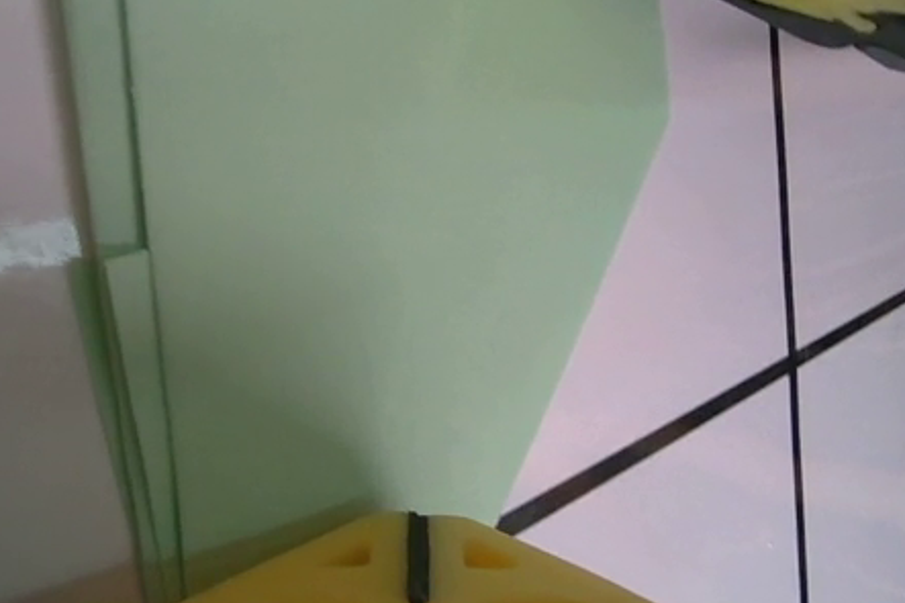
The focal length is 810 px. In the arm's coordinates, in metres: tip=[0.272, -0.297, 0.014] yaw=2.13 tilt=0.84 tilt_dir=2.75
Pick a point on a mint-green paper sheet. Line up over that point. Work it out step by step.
Mint-green paper sheet: pixel (372, 84)
Going straight down, the gripper lands at: (383, 542)
Offset right in the picture ≈ -0.002 m
Offset up in the picture ≈ 0.055 m
Picture right, in the arm's axes = (cos(yaw), sin(yaw)) = (cos(2.13), sin(2.13)) = (-0.531, 0.848)
Picture up, in the arm's axes = (-sin(yaw), cos(yaw)) = (-0.848, -0.531)
Move = offset right · picture right + offset up · picture up = -0.002 · (-0.531, 0.848) + 0.055 · (-0.848, -0.531) = (-0.046, -0.031) m
Goal = tip + move = (0.272, -0.297) + (-0.046, -0.031) = (0.226, -0.328) m
Distance to move = √((-0.046)² + (-0.031)²) = 0.055 m
Lined up before the move (within 0.02 m)? 0.055 ≥ 0.02, so no
